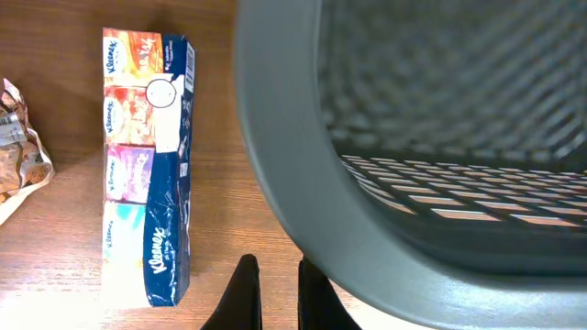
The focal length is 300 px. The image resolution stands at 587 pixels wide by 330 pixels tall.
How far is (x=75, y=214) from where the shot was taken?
1.096 ft

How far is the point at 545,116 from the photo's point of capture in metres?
0.34

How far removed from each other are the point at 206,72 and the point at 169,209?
156 millimetres

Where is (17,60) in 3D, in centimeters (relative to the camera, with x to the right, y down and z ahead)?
(-29.7, -11.3, 31.8)

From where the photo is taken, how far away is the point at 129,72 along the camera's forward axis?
0.27m

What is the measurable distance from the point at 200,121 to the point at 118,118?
0.09 metres

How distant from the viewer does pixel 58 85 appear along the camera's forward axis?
1.059ft

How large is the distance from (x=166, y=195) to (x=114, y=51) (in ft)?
0.46

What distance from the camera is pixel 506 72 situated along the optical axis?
1.100 ft

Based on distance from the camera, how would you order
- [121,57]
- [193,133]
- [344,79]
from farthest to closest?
[193,133] > [344,79] > [121,57]

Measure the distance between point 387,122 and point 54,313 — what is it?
43.8 centimetres

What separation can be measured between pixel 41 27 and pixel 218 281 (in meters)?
0.34

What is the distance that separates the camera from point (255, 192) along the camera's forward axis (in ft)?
1.15

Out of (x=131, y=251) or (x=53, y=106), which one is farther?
(x=53, y=106)

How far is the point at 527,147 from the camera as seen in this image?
344 millimetres

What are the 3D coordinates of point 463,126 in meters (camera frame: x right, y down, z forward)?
(0.192, -0.044, 0.335)

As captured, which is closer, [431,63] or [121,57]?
[121,57]

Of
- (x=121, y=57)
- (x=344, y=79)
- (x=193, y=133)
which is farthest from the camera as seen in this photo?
(x=193, y=133)

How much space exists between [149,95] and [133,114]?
0.02m

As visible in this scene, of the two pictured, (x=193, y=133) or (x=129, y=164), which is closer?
(x=129, y=164)

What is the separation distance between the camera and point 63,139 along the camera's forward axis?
0.33 meters

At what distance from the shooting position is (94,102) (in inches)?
12.88

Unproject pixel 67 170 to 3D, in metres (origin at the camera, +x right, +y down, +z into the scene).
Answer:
(-0.254, 0.005, 0.330)
